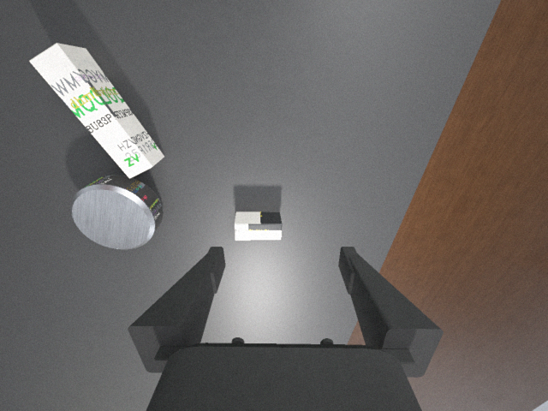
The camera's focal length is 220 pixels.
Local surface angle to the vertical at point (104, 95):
0°
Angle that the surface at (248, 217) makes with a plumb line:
0°
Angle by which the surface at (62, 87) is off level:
0°
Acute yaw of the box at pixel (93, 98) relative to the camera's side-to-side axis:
65°
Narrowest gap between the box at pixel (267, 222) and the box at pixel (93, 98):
0.10 metres
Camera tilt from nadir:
29°
